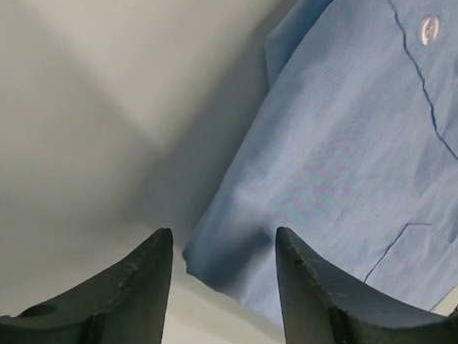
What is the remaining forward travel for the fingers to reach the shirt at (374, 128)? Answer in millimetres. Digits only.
49
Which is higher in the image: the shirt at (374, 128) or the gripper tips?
the shirt at (374, 128)
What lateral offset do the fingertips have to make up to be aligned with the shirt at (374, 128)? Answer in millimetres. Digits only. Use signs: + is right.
+69
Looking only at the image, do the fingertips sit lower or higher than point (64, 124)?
lower
